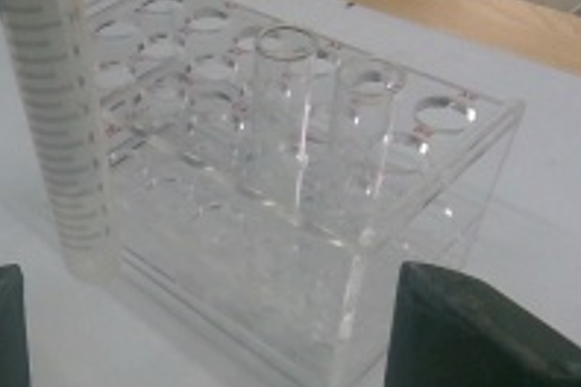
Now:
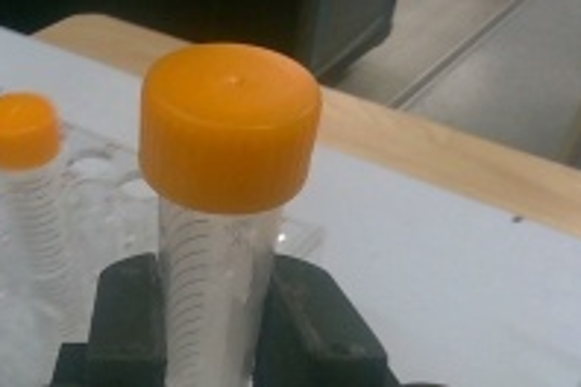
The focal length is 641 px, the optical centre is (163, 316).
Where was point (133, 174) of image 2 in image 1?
[303, 52]
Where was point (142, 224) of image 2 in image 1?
[317, 102]
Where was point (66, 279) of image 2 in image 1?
[236, 150]
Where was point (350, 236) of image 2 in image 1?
[524, 142]
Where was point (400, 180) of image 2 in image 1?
out of view
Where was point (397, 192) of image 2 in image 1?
out of view
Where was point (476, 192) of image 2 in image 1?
out of view
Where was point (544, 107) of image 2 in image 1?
out of view
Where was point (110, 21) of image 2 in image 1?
out of view
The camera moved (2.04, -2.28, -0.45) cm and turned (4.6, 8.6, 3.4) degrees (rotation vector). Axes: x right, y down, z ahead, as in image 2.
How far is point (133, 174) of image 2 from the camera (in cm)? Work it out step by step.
Same point in image 1: (303, 52)
Lens distortion: small
With the camera's turn undone = (303, 52) rotated by (-4.6, -8.6, -3.4) degrees = (189, 110)
Disparity in y = 110 - 174 = -64 px
Pixels from centre = 110 - 316 = -206 px
Depth = (focal length * move down - pixels from centre * move ahead) / disparity = (641 * (-2.28) - (-206) * (-0.45)) / (-64) = (-1461.48 - 92.7) / (-64) = -1554.18 / (-64) = 24.3 cm
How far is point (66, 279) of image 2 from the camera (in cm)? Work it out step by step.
Same point in image 1: (236, 150)
Lens distortion: small
With the camera's turn undone = (236, 150) rotated by (-4.6, -8.6, -3.4) degrees = (131, 204)
Disparity in y = 204 - 279 = -75 px
Pixels from centre = 204 - 316 = -112 px
Depth = (focal length * move down - pixels from centre * move ahead) / disparity = (641 * (-2.28) - (-112) * (-0.45)) / (-75) = (-1461.48 - 50.4) / (-75) = -1511.88 / (-75) = 20.2 cm
